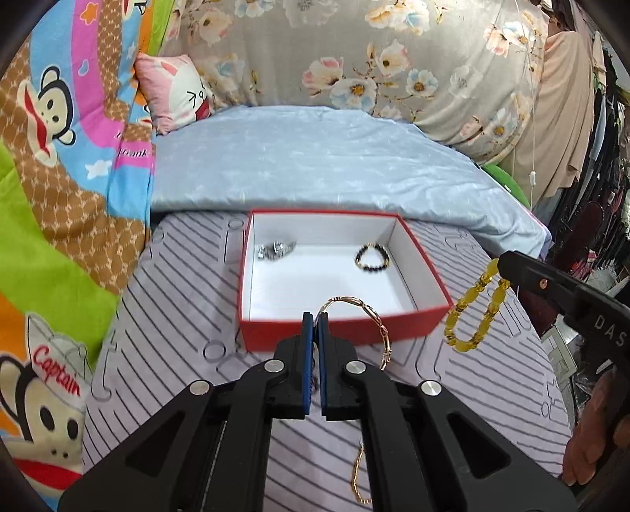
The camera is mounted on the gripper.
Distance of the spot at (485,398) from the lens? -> ~21.2 cm
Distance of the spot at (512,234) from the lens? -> ~51.6 cm
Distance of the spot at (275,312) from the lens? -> ~28.5 cm
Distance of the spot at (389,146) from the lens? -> ~79.3 cm
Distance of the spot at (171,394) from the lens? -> ~18.7 cm
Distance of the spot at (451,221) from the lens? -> ~49.0 cm
